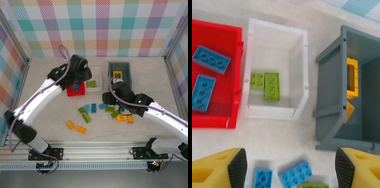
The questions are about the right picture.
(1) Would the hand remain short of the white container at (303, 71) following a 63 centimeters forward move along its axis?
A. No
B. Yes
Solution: A.
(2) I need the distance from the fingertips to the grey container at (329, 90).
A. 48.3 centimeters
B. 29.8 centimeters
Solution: B.
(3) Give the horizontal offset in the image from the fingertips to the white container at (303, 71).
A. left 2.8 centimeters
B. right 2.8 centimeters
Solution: B.
